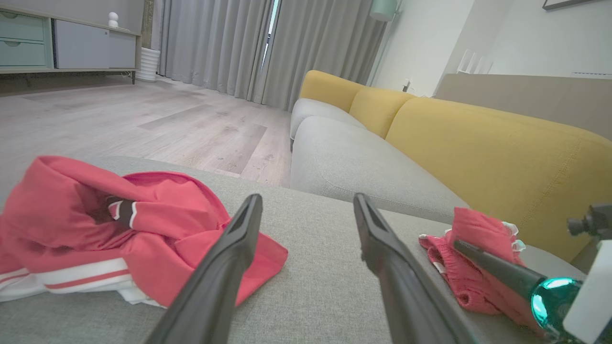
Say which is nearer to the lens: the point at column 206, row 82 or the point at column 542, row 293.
the point at column 542, row 293
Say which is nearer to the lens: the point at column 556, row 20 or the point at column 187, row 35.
the point at column 556, row 20
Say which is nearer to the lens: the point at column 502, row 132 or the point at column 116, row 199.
the point at column 116, row 199
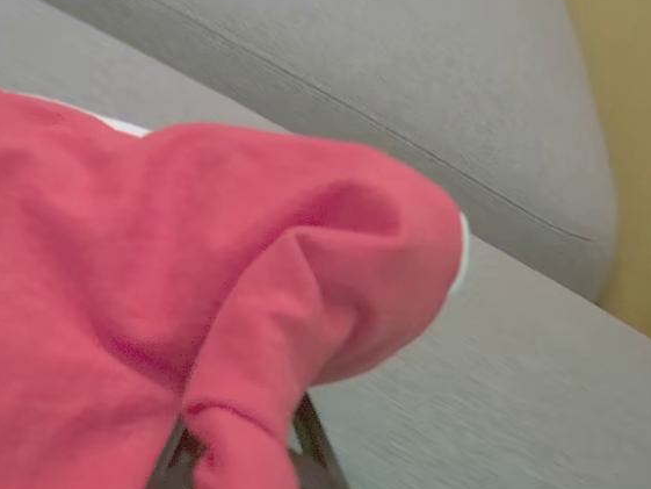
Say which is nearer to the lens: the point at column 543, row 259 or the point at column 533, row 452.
the point at column 533, row 452
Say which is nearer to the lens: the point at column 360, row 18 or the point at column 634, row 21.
the point at column 360, row 18
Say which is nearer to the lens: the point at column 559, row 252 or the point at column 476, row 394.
the point at column 476, row 394
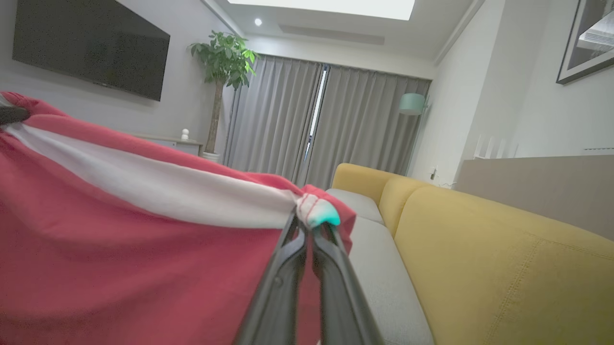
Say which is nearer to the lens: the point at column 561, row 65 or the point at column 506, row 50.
the point at column 561, row 65
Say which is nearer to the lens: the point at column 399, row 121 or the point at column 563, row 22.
the point at column 563, row 22
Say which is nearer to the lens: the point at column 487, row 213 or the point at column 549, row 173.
the point at column 487, row 213
